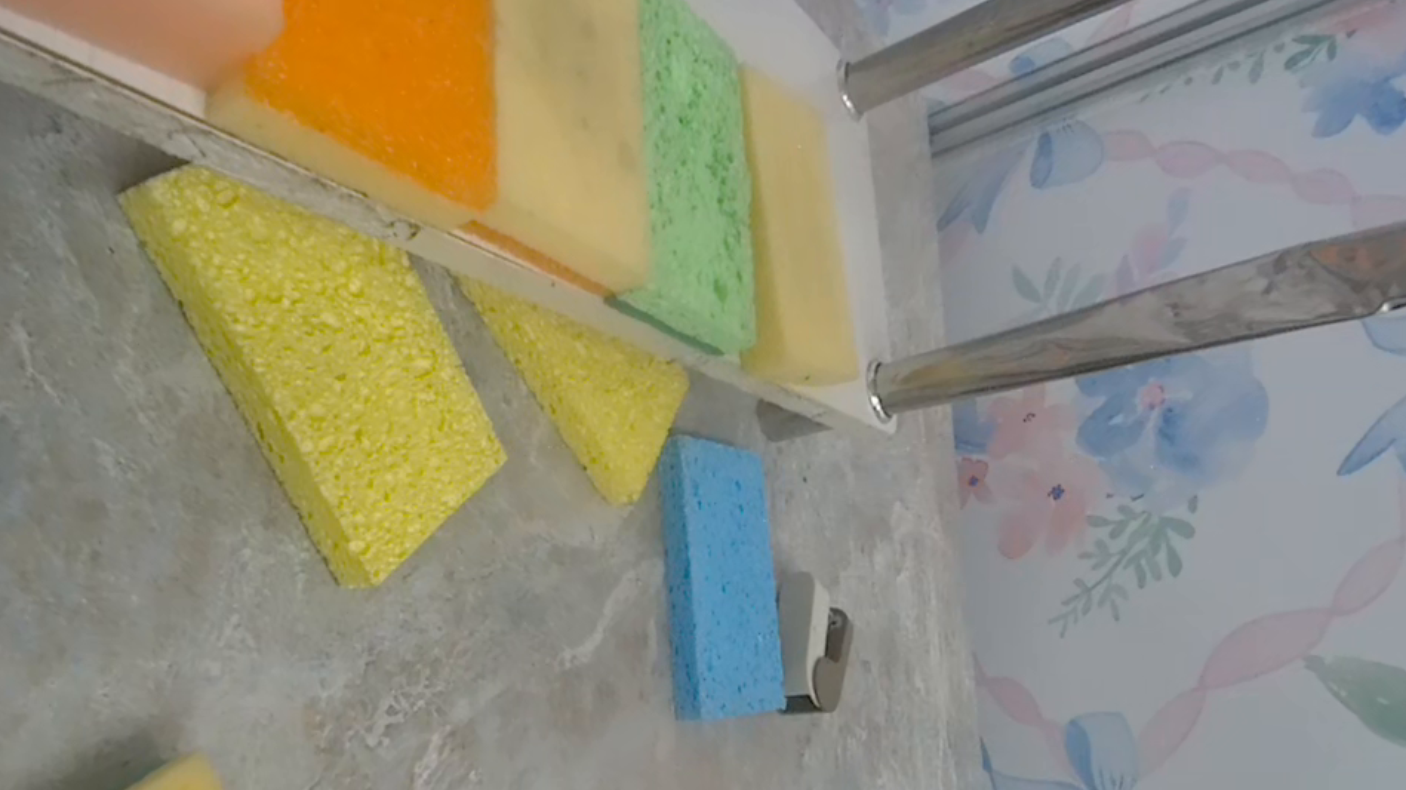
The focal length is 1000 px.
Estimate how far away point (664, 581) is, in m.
0.448
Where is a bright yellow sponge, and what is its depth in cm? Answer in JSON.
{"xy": [806, 349], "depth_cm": 40.1}
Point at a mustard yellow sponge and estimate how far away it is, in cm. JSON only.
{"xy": [608, 392], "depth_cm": 40.8}
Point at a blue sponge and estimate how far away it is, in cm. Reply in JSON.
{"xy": [716, 516], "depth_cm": 46.9}
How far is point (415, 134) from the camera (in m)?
0.240
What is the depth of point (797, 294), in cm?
40.2
